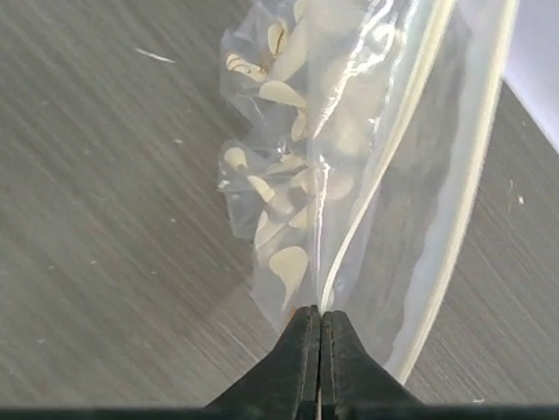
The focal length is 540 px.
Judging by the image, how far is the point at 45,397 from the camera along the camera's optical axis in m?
0.27

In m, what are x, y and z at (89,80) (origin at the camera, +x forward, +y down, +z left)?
(0.340, -0.077, 0.113)

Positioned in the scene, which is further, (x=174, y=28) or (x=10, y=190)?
(x=174, y=28)

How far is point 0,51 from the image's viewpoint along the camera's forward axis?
1.052ft

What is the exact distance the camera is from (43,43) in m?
0.33

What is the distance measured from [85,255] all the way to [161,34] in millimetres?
163

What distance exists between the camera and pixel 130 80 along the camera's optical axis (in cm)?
35.3

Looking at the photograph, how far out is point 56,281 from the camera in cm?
28.9

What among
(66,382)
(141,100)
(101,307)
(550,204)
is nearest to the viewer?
(66,382)

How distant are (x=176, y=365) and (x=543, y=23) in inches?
19.31

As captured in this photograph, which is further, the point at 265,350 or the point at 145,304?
the point at 265,350

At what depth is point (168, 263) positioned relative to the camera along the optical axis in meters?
0.32

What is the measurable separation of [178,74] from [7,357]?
0.20m

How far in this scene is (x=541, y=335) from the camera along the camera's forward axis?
45.6 cm

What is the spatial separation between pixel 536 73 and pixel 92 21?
44.8 cm

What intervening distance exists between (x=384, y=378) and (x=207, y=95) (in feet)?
1.02

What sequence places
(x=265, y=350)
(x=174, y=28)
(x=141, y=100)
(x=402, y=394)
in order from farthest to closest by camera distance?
1. (x=174, y=28)
2. (x=141, y=100)
3. (x=265, y=350)
4. (x=402, y=394)

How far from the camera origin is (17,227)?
29.0 centimetres

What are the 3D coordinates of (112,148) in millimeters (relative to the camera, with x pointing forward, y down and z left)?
(331, -36, 98)

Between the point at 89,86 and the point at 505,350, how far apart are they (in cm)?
36.7

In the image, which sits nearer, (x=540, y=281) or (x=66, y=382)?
(x=66, y=382)

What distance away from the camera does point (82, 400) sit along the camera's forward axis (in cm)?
27.4

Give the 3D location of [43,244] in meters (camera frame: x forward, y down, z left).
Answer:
(0.293, 0.019, 0.124)
